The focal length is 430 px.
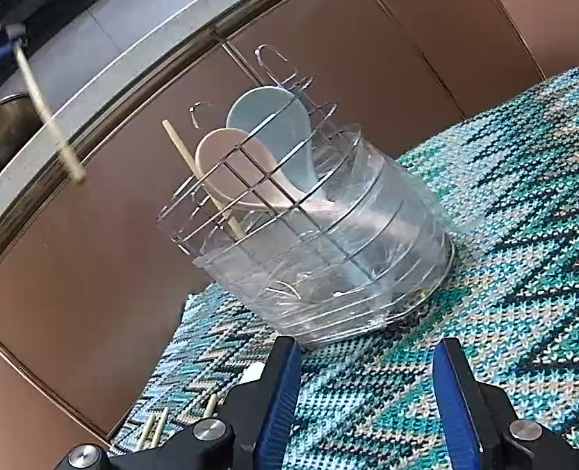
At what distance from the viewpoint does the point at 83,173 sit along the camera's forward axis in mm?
564

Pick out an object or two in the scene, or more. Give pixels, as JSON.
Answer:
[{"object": "pink spoon", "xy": [232, 169]}, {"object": "wire utensil holder", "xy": [315, 239]}, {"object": "pale blue spoon", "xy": [274, 128]}, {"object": "chopstick", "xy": [190, 162]}]

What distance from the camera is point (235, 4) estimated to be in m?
0.61

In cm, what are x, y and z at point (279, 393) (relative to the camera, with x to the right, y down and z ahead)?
(-0.3, 3.5, 9.1)

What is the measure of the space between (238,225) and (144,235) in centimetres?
41.5

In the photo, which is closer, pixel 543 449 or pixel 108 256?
pixel 543 449

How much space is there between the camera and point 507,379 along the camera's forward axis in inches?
5.97

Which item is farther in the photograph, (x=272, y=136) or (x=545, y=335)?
(x=272, y=136)

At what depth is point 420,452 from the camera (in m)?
0.16

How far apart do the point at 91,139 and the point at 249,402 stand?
57.9 centimetres

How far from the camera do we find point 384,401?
19.7 centimetres

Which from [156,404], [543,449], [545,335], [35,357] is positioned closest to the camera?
[543,449]

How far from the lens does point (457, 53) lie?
0.77 m

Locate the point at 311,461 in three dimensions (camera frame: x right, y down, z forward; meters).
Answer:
(0.008, 0.118, 0.202)

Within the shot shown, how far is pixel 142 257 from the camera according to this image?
0.60 meters

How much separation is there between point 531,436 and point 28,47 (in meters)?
1.30

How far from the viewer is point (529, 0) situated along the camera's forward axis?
0.73 m

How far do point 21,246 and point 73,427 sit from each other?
285mm
